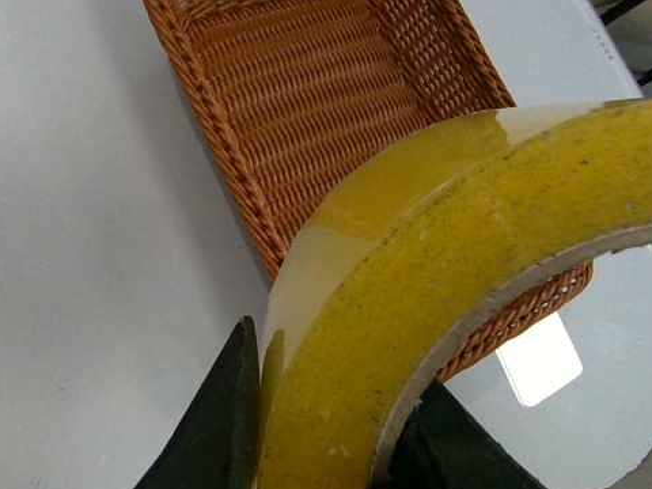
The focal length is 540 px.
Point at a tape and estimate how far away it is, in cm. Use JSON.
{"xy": [461, 243], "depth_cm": 6.4}
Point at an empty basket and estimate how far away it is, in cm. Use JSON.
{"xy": [298, 68], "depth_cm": 42.4}
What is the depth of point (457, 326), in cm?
6.6
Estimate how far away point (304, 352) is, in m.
0.067
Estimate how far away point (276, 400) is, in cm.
6.9
